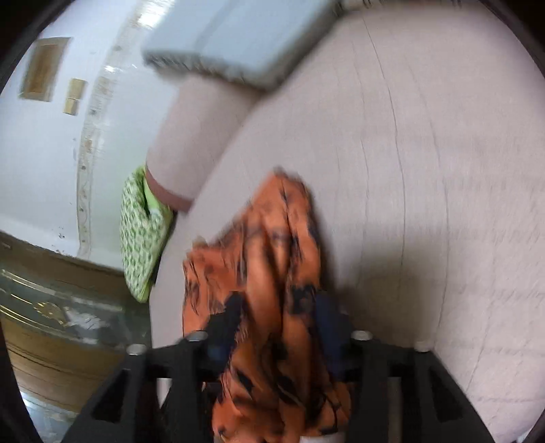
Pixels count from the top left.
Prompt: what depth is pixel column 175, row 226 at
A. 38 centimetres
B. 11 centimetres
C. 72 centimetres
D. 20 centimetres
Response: C

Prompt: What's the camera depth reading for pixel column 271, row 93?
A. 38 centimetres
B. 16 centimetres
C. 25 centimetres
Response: A

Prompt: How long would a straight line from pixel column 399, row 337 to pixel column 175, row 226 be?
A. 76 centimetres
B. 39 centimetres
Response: A

